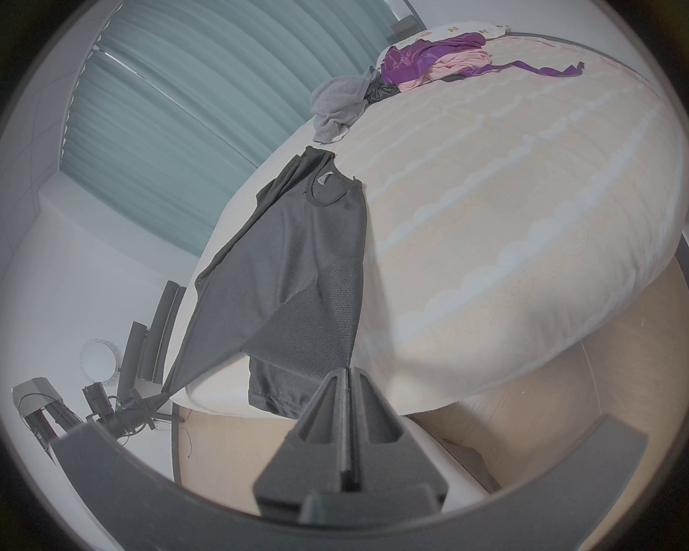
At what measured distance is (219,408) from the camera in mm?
252

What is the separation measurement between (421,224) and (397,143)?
16.8 centimetres

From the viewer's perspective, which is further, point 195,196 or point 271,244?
point 195,196

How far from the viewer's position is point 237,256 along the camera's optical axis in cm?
39.8

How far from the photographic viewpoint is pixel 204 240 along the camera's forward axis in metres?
2.062

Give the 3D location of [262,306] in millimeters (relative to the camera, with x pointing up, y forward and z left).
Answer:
(-40, 231, 107)

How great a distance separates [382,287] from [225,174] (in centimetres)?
202.5

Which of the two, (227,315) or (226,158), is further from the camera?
(226,158)

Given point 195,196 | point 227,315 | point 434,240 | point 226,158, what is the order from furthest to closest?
point 195,196 > point 226,158 > point 227,315 > point 434,240

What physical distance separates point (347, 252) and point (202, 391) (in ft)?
1.271

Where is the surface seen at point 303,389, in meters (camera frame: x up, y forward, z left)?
(-0.096, 0.140, 0.035)

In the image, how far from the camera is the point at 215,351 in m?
0.256

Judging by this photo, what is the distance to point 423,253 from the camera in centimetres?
13.7

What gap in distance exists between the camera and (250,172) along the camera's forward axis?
151.1 centimetres

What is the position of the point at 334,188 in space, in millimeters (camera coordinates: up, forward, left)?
(130, 260, 13)

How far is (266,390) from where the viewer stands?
0.158 meters

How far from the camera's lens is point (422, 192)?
16.4 centimetres

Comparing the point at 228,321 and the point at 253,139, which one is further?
the point at 253,139

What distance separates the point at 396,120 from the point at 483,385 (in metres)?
0.391

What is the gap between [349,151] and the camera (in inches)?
12.11

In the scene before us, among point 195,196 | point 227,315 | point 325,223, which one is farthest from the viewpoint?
point 195,196

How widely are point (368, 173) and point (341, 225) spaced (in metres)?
0.100

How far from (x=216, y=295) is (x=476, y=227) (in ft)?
1.550
